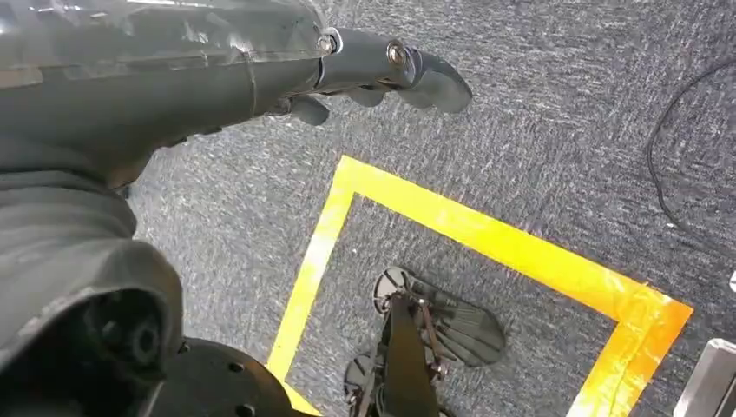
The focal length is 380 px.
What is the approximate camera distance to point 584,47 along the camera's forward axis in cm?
52.3

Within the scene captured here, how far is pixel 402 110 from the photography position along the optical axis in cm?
67.4

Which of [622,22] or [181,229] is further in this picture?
[181,229]

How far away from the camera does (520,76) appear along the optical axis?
22.32 inches

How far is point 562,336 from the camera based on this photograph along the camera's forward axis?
51.9 centimetres

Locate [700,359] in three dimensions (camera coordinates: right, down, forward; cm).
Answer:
(39.2, 17.6, 43.9)

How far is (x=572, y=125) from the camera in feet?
1.728

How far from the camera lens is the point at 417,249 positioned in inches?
25.45

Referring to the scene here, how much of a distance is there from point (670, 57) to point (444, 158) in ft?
1.041

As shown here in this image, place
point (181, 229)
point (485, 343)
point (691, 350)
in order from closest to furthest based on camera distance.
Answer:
point (691, 350) → point (485, 343) → point (181, 229)

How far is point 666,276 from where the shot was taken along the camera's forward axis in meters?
0.463

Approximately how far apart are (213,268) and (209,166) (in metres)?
0.266

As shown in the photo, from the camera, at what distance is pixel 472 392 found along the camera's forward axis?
58.1 cm

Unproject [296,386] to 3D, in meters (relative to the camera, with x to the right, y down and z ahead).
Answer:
(-0.151, 0.377, 0.801)

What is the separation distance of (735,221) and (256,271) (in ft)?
2.701

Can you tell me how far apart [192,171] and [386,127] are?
0.613 meters

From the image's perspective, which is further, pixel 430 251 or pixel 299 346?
pixel 299 346

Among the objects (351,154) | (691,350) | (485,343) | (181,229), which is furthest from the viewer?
(181,229)

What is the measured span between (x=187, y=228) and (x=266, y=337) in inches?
15.71

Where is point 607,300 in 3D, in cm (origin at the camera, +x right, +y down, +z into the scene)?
(31.7, 12.0, 49.3)

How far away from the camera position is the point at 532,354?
538mm

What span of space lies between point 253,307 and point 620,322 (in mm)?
716

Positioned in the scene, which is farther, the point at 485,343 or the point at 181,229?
the point at 181,229
